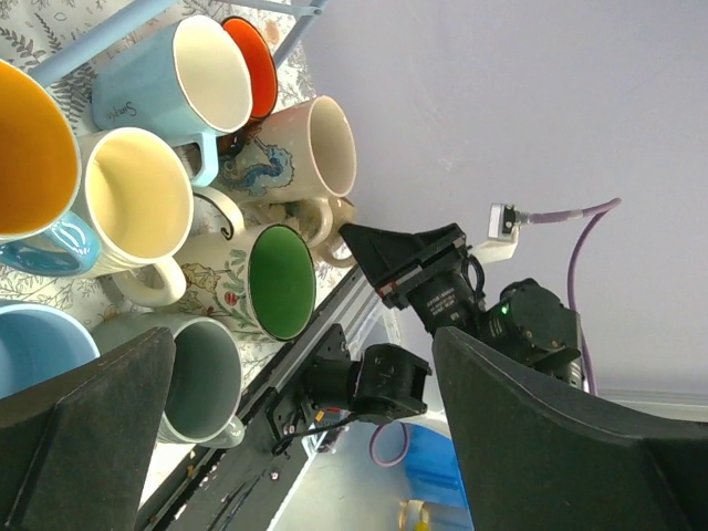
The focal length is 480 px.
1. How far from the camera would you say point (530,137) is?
0.693 metres
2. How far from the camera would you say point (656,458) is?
0.058 metres
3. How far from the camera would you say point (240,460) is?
0.492 metres
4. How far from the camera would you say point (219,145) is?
0.402 metres
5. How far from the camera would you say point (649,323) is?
0.766 metres
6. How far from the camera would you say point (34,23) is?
0.329 metres
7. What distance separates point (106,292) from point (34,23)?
0.207 metres
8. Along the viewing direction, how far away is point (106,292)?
0.366 metres
